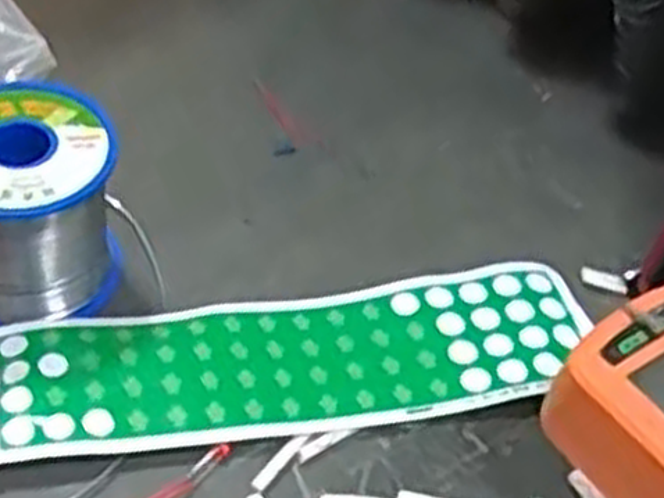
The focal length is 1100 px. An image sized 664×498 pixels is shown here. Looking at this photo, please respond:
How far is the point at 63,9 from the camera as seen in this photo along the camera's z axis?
21.04 inches

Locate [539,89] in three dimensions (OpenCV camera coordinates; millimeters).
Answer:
(93, -72, 516)

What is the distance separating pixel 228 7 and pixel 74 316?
21.6 centimetres

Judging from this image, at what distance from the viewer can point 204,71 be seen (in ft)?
1.664

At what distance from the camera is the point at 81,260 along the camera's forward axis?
1.294 feet

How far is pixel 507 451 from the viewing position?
1.223ft

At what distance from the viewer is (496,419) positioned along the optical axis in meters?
0.380

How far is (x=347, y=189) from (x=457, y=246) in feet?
0.163

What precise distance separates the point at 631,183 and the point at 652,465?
0.212 metres

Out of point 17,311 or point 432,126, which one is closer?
point 17,311

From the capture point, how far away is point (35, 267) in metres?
0.369

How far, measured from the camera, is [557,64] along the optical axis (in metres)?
0.535

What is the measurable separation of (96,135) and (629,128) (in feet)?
0.797

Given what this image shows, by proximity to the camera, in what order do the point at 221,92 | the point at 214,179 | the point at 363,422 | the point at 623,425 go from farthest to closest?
the point at 221,92
the point at 214,179
the point at 363,422
the point at 623,425

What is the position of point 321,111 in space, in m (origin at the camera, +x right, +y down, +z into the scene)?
(-0.005, -0.060, 0.490)

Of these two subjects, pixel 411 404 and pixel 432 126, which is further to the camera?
pixel 432 126

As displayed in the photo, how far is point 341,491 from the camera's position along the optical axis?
13.94 inches

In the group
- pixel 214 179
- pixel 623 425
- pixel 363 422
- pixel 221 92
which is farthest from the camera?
pixel 221 92

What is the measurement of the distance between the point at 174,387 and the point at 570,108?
0.239 m

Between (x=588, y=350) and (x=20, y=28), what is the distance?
0.276 m

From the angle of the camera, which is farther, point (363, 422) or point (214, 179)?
point (214, 179)

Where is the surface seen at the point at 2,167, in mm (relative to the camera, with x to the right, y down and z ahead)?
(-109, -27, 358)

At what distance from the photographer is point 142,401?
1.190 feet
